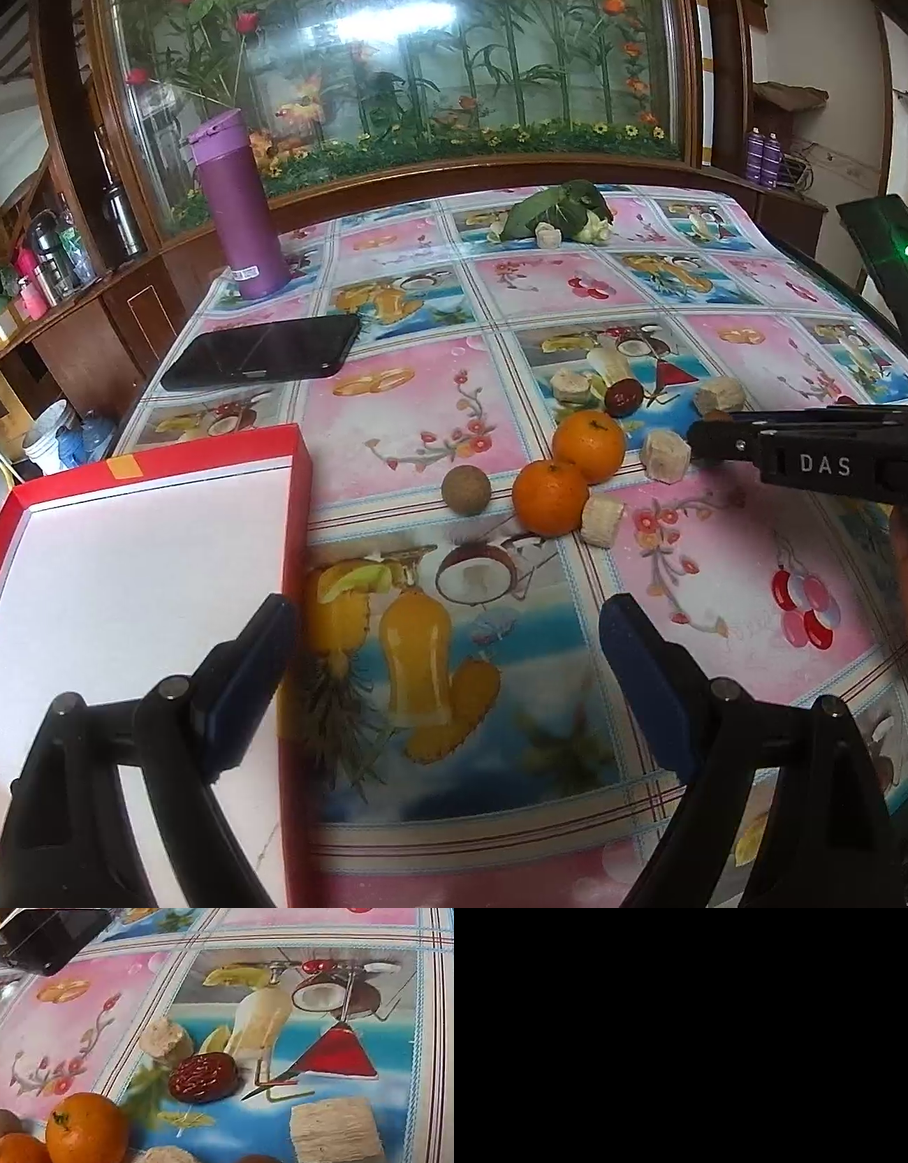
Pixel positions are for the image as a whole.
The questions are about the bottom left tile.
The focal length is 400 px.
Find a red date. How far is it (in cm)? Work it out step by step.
Position in the image: (202, 1078)
Edges: (168, 1084), (241, 1070)
Size in the image = sqrt((241 - 168)^2 + (1084 - 1070)^2) = 74 px
True size ≈ 3.0 cm
Depth = focal length * true size / size in the image = 400 * 3.0 / 74 = 16.2 cm
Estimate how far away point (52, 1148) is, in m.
0.139
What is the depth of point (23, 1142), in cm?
14.3
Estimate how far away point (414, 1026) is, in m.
0.160
